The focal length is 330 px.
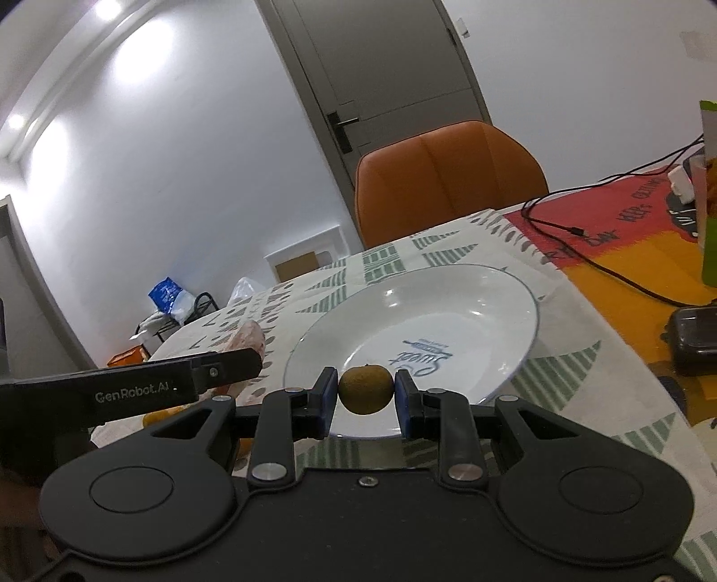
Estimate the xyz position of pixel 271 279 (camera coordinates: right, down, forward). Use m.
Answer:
(-0.564, -0.095, 1.894)

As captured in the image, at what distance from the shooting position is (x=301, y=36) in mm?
1317

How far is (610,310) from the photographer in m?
0.232

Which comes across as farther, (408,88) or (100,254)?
(100,254)

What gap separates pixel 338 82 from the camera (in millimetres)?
1441

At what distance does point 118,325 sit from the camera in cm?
204.0

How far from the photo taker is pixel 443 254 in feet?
1.445

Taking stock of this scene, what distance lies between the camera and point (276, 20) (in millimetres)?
1263

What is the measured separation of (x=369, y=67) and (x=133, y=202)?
5.287 ft

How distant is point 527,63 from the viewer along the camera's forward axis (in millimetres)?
902

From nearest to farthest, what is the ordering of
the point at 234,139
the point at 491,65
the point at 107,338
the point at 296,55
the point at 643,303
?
the point at 643,303
the point at 491,65
the point at 296,55
the point at 234,139
the point at 107,338

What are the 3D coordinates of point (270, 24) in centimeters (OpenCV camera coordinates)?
(-51.5, -142.8, 127.2)

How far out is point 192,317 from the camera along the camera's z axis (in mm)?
1840

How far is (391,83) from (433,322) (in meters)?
1.579

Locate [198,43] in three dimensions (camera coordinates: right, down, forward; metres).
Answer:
(-0.947, -1.405, 1.283)

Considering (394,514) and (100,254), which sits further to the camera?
(100,254)

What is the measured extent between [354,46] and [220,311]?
1507 mm

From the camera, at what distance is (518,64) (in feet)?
3.146

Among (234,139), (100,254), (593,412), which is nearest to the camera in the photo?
(593,412)

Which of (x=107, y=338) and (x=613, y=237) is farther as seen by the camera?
(x=107, y=338)

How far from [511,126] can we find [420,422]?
1614mm

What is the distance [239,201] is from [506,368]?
1800mm

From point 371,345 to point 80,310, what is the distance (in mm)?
2908
